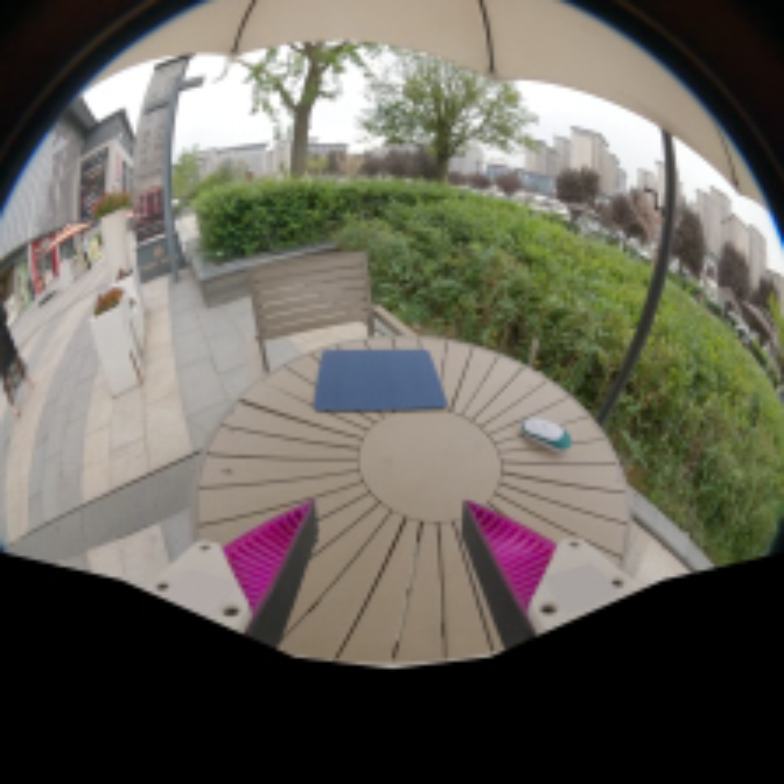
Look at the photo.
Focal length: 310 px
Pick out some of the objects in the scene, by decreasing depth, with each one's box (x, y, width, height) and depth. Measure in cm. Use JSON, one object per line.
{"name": "wooden slatted chair", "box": [252, 252, 161, 119], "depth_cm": 106.0}
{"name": "dark blue placemat", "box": [315, 350, 133, 63], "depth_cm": 63.7}

